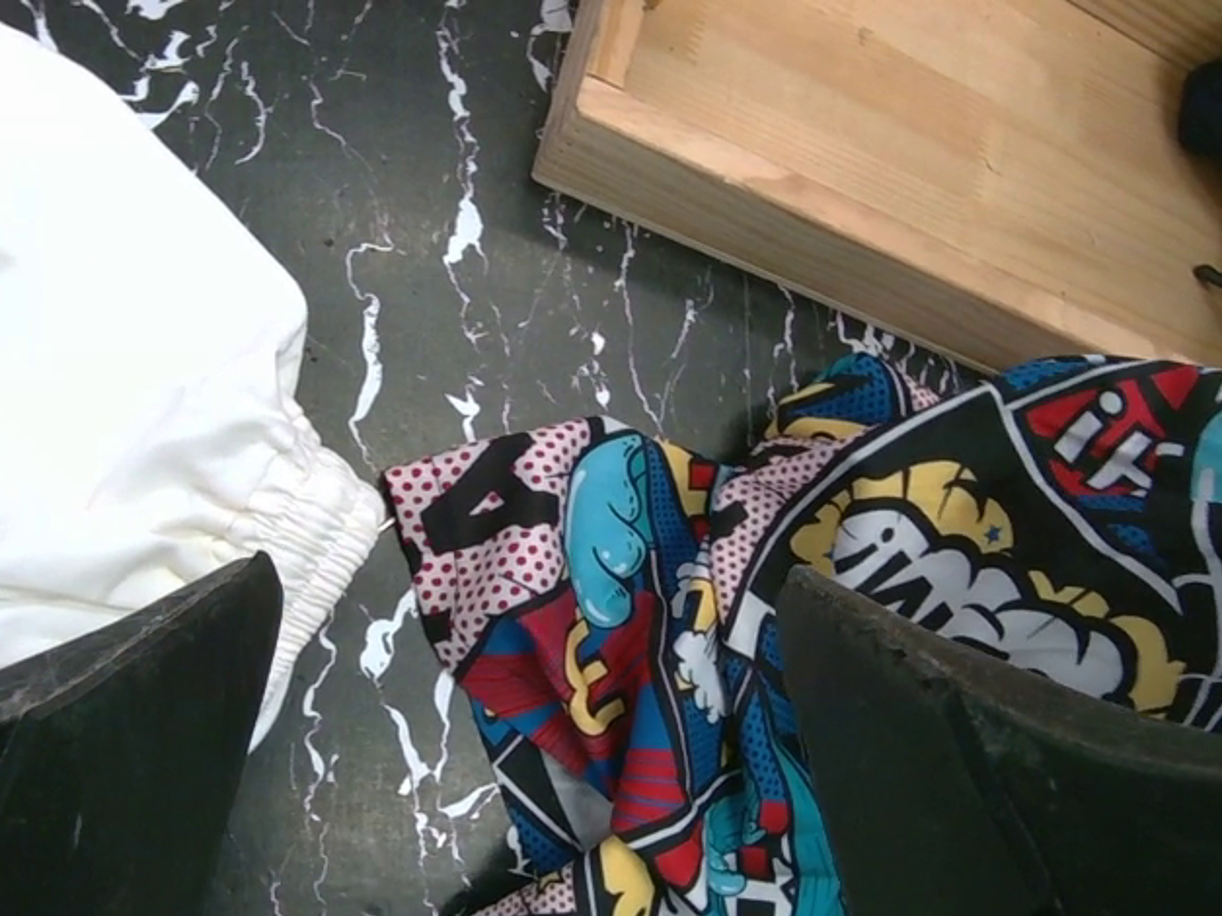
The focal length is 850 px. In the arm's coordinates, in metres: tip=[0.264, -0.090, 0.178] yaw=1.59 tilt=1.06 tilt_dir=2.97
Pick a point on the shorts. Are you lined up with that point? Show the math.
Shorts: pixel (971, 509)
Where the gripper would land if it went straight down: (377, 591)
Error right in the picture ≈ 0.169 m
Error up in the picture ≈ 0.025 m
Picture right, in the arm's axes = (cos(yaw), sin(yaw)) = (cos(1.59), sin(1.59)) = (-0.019, 1.000)
Picture up, in the arm's axes = (-sin(yaw), cos(yaw)) = (-1.000, -0.019)
Move = error right * picture right + error up * picture up = 0.169 * (-0.019, 1.000) + 0.025 * (-1.000, -0.019) = (-0.028, 0.169) m
Target = tip + move = (0.264, -0.090) + (-0.028, 0.169) = (0.236, 0.079) m
Distance to move = sqrt((-0.028)^2 + 0.169^2) = 0.171 m
Lined up (within 0.02 m)? 0.171 >= 0.02, so no
